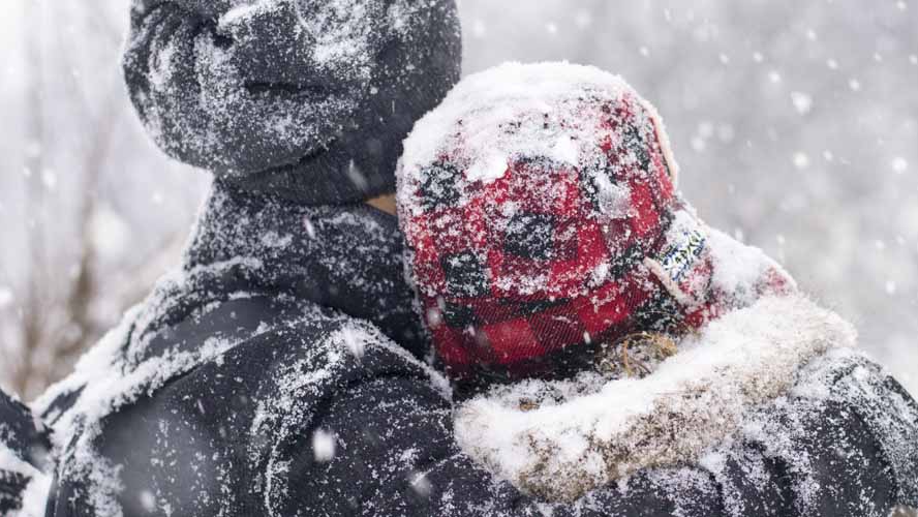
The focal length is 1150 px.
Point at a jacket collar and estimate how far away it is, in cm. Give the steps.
Position in the image: (306, 259)
Opposite edges: (194, 226), (409, 290)
Size in the image = √((409 − 194)² + (290 − 226)²) = 224 px
Physical size ≈ 19.3 cm
Depth = focal length × physical size ÷ size in the image = 1150 × 19.3 ÷ 224 = 99.1 cm
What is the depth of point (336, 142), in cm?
97.4
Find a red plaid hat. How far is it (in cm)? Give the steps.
Position in the image: (547, 224)
Opposite edges: (489, 71), (592, 358)
Size in the image = √((592 − 489)² + (358 − 71)²) = 305 px
Physical size ≈ 23.9 cm
Depth = focal length × physical size ÷ size in the image = 1150 × 23.9 ÷ 305 = 90.1 cm
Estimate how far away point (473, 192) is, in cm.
87.6
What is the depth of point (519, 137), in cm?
88.9
